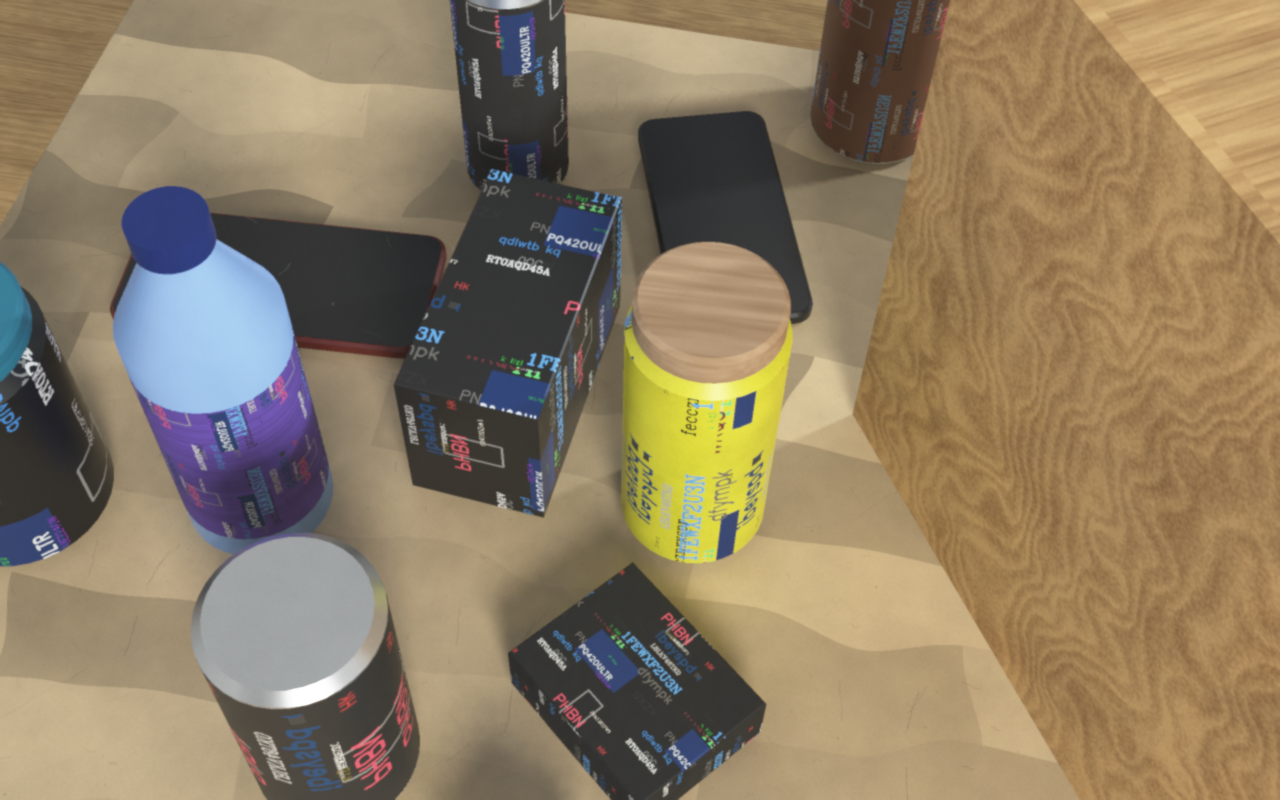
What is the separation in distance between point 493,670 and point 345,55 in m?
0.38

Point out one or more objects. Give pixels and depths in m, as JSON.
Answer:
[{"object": "jar", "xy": [702, 398], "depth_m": 0.561}, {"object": "box", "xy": [512, 343], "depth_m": 0.636}]

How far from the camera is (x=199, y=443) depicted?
1.943ft

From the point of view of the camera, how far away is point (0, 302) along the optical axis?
1.903 feet

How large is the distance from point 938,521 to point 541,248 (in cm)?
20.8

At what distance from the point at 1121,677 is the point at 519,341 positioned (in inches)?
10.62

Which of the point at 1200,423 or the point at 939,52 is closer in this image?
the point at 1200,423

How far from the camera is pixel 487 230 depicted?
0.67m

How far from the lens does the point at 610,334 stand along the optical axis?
2.425ft

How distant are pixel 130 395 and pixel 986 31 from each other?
0.43 metres

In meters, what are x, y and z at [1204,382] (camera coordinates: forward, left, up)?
(0.444, -0.164, 0.005)

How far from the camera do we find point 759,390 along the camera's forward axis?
565 millimetres

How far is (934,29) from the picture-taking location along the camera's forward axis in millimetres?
732

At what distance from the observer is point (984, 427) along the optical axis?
1.930ft

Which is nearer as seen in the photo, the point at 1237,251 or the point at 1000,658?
the point at 1237,251

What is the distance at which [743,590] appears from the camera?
660 mm

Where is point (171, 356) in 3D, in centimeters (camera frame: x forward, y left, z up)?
(55.5, 17.0, 1.6)

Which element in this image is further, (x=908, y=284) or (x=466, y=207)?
(x=466, y=207)
